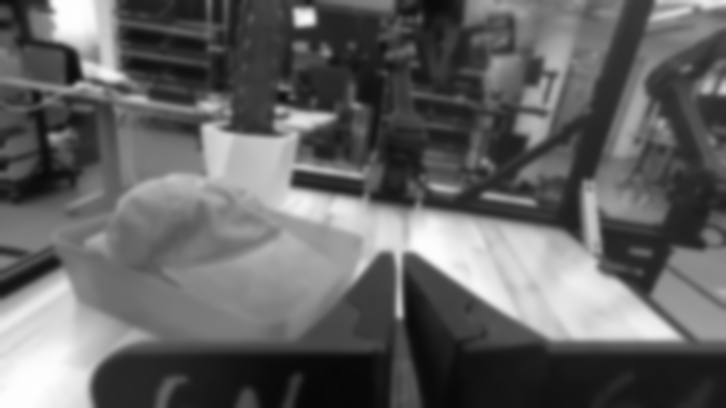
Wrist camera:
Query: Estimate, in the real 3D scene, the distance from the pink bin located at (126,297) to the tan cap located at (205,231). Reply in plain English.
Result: Straight line: 0.093 meters.
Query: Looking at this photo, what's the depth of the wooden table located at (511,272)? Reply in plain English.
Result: It's about 0.548 meters away.
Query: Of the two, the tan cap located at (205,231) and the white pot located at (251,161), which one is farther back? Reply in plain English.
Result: The white pot is the more distant one.
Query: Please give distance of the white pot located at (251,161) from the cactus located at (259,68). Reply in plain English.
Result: Around 0.132 meters.
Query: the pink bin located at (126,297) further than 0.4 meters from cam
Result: no
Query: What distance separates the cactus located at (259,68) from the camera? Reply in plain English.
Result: Approximately 0.518 meters.
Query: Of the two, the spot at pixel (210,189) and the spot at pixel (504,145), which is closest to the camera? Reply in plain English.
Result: The spot at pixel (210,189) is nearer.
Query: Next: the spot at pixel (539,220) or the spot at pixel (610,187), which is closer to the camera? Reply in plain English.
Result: Should be the spot at pixel (539,220).
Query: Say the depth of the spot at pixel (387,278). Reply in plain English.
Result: Somewhere near 0.086 meters.
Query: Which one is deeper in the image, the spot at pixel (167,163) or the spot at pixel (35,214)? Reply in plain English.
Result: Probably the spot at pixel (167,163).
